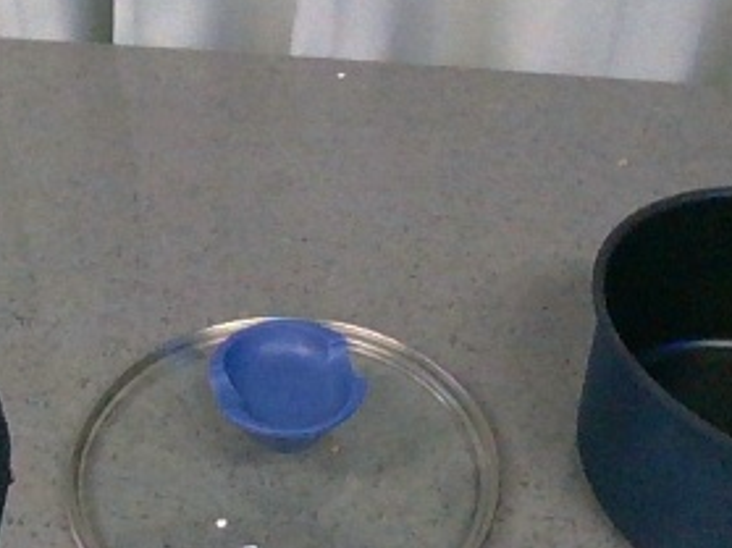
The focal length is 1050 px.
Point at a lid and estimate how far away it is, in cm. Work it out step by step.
Pixel: (245, 538)
Endpoints: (72, 485), (497, 485)
Size in the image = 497 − 72 = 425 px
Physical size ≈ 16.7 cm
Distance = focal length × physical size / size in the image = 1050 × 16.7 / 425 = 41.3 cm
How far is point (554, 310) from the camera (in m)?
0.511
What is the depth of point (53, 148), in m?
0.642
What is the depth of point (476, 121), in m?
0.679
